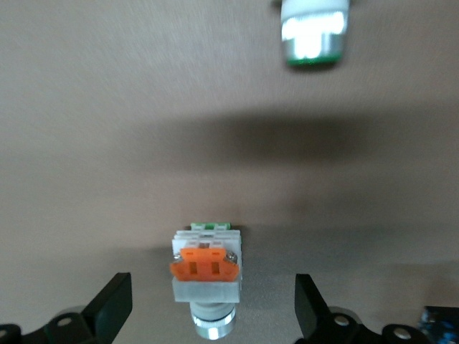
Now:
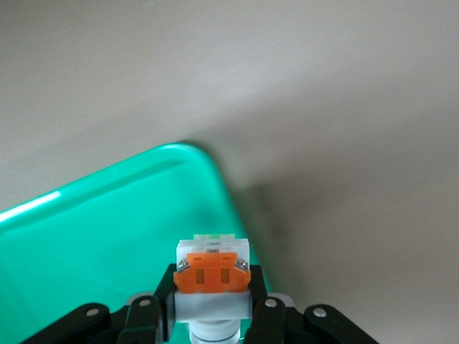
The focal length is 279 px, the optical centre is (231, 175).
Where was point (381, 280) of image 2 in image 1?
[43, 159]
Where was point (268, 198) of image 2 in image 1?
out of view
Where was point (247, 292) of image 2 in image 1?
on the gripper
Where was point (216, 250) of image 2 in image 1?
moved
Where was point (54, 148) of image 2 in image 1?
out of view
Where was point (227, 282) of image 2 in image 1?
moved
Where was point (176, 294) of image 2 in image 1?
on the gripper
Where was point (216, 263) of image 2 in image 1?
moved
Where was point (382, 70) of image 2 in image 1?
out of view
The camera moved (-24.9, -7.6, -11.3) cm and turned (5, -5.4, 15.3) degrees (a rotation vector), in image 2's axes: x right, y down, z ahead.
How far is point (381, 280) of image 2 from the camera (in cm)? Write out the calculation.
Same point in image 1: (43, 159)
Lens distortion: small
Without the rotation = (43, 159) rotated by (-5, 5.4, -15.3) degrees = (83, 228)
Disparity in x = 83 - 381 = -298 px
Pixels from centre = 83 - 231 = -148 px
Depth = (focal length × move right - pixels from centre × move ahead) / disparity = (279 × (-24.9) - (-148) × (-11.3)) / (-298) = (-6947.1 - 1672.4) / (-298) = -8619.5 / (-298) = 28.9 cm
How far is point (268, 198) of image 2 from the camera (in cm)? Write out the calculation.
Same point in image 1: out of view, so can't triangulate
Depth ≈ 27.3 cm
